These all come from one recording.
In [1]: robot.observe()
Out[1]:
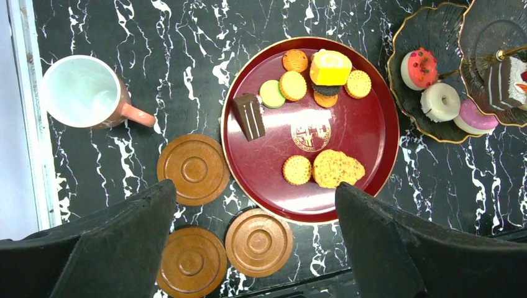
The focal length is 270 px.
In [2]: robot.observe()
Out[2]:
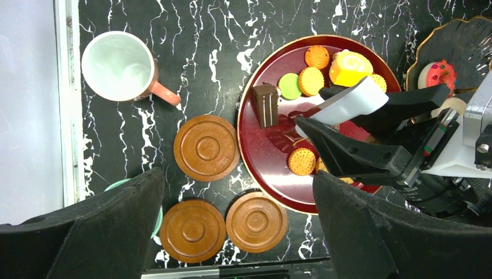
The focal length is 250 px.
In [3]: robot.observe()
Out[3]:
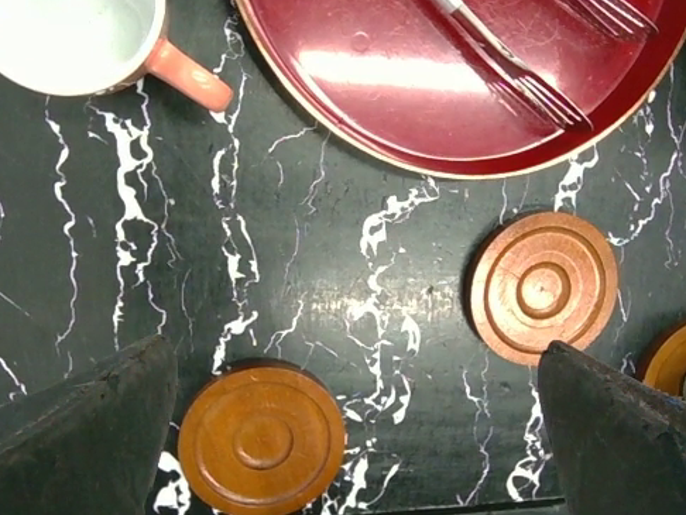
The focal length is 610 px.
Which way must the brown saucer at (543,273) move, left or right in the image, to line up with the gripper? left
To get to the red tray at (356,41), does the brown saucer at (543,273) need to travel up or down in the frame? up
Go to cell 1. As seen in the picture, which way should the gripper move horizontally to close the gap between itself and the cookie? right
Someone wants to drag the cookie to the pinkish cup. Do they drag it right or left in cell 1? left
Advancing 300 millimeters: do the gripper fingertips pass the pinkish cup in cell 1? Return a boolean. true
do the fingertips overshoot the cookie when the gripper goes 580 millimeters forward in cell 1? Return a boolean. true
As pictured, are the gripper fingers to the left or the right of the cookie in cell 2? left
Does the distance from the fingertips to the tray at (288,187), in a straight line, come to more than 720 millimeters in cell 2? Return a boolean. false
